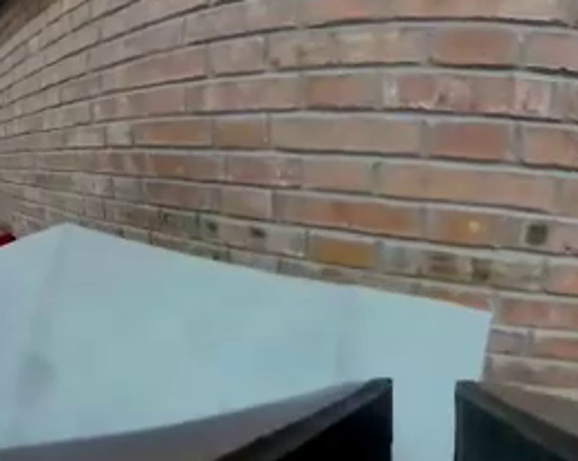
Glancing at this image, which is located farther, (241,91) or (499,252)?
(241,91)

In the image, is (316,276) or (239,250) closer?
(316,276)

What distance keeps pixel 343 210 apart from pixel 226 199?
229mm

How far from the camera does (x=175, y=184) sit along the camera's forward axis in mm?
690

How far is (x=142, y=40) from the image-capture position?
641 millimetres

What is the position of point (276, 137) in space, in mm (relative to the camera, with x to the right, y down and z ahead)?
(-23, -140, 521)

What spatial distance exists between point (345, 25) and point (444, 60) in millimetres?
147

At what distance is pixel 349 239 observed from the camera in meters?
0.505

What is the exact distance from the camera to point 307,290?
1.267ft

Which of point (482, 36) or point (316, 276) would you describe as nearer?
point (482, 36)

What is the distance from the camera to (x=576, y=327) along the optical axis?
1.122 ft

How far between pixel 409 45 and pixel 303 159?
0.736 ft

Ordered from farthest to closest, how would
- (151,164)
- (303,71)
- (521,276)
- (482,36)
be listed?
(151,164), (303,71), (521,276), (482,36)

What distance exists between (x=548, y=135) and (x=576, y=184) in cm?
7.3

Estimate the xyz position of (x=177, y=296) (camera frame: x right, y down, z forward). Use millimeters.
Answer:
(-135, 78, 423)

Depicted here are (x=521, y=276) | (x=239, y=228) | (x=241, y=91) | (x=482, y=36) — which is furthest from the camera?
(x=239, y=228)

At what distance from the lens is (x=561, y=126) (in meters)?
0.289

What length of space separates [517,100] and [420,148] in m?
0.140

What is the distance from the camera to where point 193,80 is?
590 millimetres

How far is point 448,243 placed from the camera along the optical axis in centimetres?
41.8

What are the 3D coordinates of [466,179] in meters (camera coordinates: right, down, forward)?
(0.220, -0.065, 0.378)

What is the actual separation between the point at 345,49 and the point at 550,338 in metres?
0.513

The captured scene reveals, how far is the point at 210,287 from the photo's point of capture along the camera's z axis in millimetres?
425
